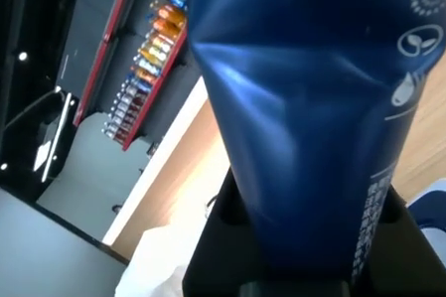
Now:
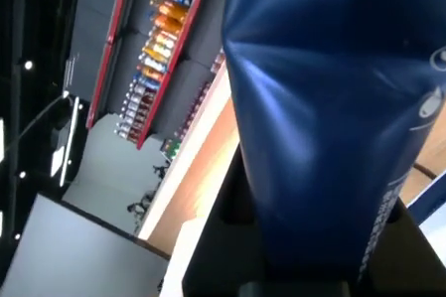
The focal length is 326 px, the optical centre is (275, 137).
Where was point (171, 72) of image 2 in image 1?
[164, 75]
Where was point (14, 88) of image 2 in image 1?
[5, 78]
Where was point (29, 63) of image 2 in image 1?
[24, 54]
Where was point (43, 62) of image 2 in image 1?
[39, 54]
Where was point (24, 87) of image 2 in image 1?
[15, 78]
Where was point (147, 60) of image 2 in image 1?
[142, 61]
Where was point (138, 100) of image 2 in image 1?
[129, 101]
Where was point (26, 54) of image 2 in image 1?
[22, 45]
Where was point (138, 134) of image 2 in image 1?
[125, 135]
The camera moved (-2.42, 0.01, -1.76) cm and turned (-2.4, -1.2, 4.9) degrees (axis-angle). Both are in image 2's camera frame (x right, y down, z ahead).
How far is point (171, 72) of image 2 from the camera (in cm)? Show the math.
In image 1: (164, 75)
Lens distortion: small
Without the rotation = (164, 75) rotated by (2.4, 1.2, -4.9) degrees = (165, 71)
Parallax in x = 165 - 171 = -6 px, too small to triangulate
Estimated depth ≈ 201.6 cm
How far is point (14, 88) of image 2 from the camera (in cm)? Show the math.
In image 1: (5, 78)
Lens distortion: small
Without the rotation = (5, 78) rotated by (2.4, 1.2, -4.9) degrees = (10, 88)
Parallax in x = 10 - 14 = -4 px, too small to triangulate
Estimated depth ≈ 323.7 cm
